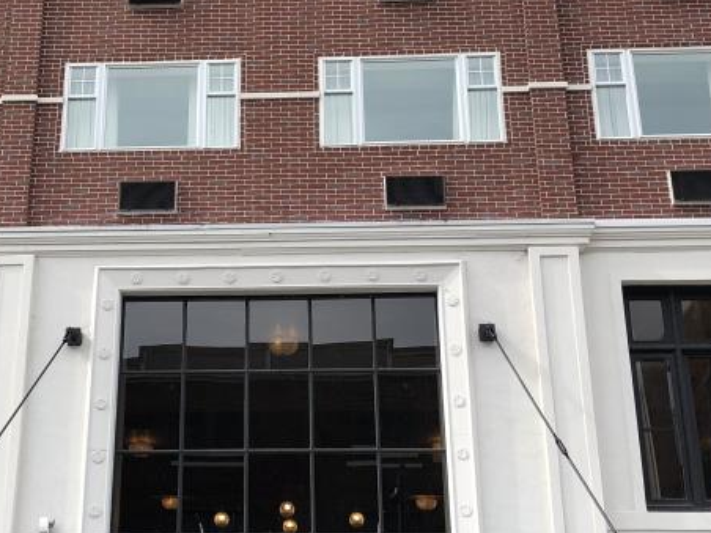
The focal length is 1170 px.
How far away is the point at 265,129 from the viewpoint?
14.1m

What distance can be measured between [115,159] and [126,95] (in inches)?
38.6

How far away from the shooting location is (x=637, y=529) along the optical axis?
40.5 ft

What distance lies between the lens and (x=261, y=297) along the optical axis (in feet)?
44.1

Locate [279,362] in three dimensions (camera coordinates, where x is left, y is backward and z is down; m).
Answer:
(0.86, -13.16, 1.07)

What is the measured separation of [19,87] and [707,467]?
9.03 metres

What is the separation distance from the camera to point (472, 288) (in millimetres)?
13242

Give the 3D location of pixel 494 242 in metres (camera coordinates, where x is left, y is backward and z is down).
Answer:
(-1.54, -13.37, -0.27)

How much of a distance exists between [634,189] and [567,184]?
84 centimetres

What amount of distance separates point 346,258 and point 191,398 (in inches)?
92.9

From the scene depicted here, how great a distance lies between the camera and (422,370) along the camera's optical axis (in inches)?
517

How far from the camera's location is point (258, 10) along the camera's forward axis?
581 inches

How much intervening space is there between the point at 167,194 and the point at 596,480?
5722 millimetres

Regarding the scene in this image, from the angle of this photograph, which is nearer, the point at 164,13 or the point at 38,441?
the point at 38,441

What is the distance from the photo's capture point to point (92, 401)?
12.6 metres

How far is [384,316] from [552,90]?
3.46 metres

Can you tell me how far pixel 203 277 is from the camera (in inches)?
521

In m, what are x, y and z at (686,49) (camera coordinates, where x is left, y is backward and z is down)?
(-3.99, -14.68, -2.64)

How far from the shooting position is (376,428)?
1291 cm
